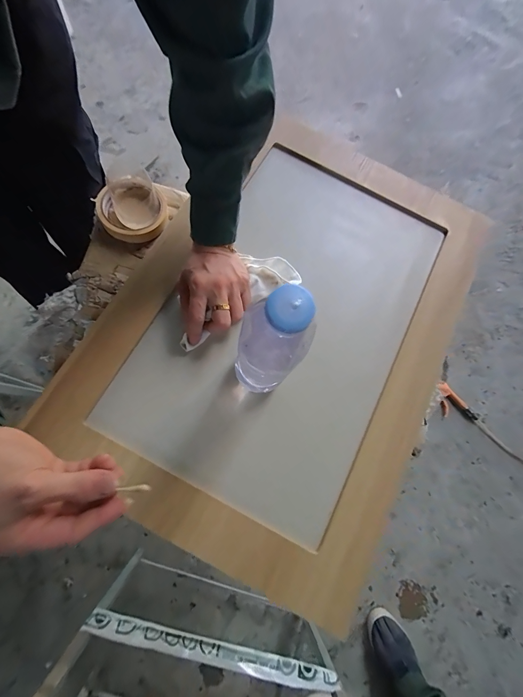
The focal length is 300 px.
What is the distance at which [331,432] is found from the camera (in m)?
0.390

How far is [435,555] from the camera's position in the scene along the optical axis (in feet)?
3.043

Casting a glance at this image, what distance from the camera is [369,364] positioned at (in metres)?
0.413

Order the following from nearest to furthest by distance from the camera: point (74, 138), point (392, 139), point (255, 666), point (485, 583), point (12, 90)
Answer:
point (12, 90), point (74, 138), point (255, 666), point (485, 583), point (392, 139)

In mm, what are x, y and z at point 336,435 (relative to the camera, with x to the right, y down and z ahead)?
(96, 112, 388)

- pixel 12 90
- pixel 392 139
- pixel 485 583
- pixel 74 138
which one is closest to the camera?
pixel 12 90

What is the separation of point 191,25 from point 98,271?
0.287 m

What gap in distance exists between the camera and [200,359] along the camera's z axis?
38.7 centimetres

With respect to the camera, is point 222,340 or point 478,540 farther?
point 478,540

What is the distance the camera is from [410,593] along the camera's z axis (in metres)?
0.901

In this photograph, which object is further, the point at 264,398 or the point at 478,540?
the point at 478,540

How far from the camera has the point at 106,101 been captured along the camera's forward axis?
124.0 centimetres

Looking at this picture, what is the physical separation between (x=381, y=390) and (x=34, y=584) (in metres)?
1.019

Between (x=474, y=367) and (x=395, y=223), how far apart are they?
88.7 cm

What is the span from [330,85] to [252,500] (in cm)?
186.7

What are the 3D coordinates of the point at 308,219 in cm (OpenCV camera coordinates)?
(7.4, -20.1, 47.2)

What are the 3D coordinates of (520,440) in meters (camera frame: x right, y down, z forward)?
(0.868, 0.309, 1.015)

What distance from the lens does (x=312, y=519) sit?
1.128ft

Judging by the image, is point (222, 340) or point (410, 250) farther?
point (410, 250)

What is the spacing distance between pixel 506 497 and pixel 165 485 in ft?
3.767

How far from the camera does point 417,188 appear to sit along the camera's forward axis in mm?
477

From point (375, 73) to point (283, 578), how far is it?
202.8cm

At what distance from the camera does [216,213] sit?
0.341 metres
